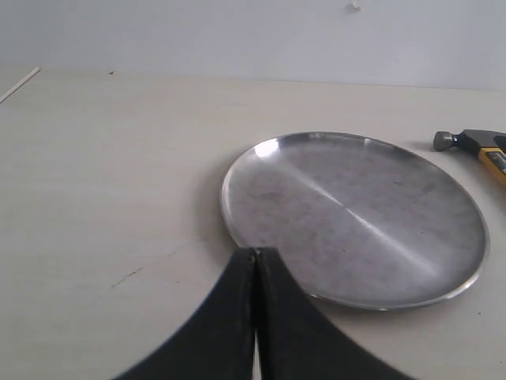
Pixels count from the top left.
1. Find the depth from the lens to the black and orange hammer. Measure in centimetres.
47.7
